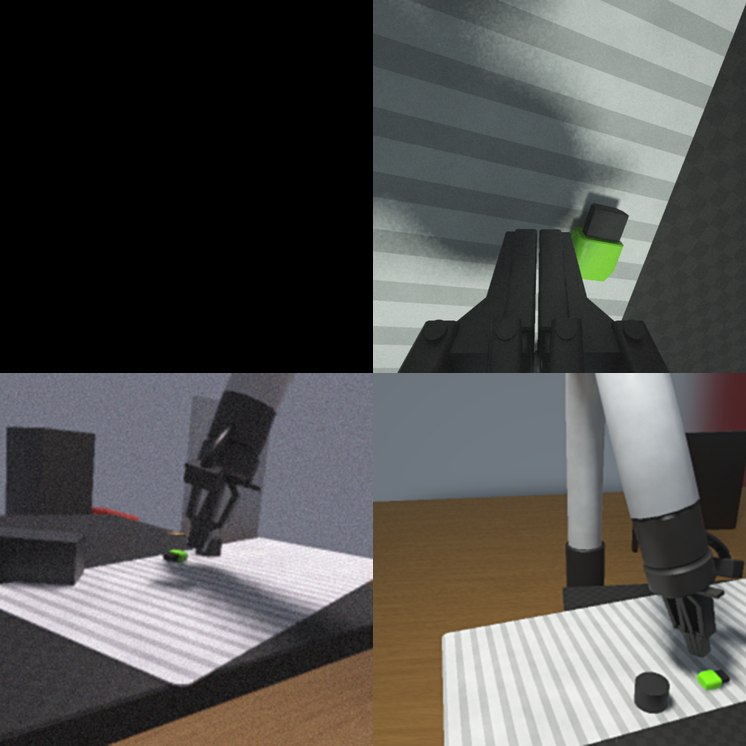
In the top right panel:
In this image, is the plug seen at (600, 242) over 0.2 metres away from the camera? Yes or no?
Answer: no
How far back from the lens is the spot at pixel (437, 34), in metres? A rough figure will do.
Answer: 0.09 metres
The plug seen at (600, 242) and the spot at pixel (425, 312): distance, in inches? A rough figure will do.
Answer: 3 inches
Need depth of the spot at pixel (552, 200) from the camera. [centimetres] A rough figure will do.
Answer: 12 centimetres
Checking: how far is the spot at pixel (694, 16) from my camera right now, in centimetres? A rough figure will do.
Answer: 11 centimetres
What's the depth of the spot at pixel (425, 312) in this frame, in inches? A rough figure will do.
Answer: 5 inches
